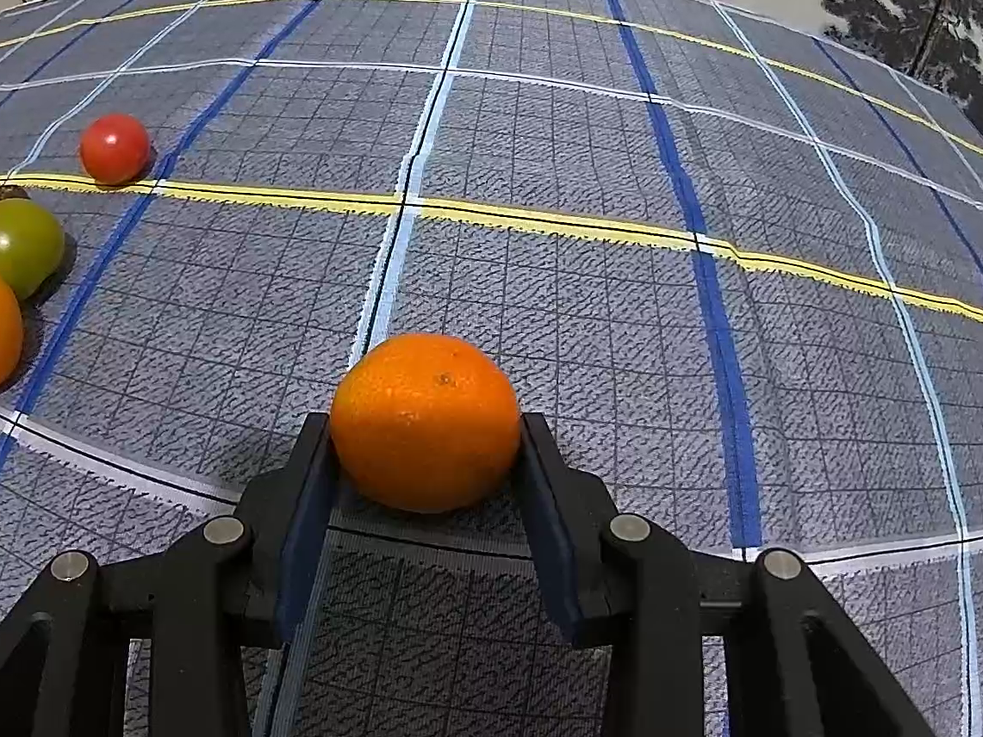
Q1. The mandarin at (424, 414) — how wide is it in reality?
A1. 3.9 cm or so.

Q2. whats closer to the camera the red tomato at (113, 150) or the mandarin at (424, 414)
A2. It's the mandarin.

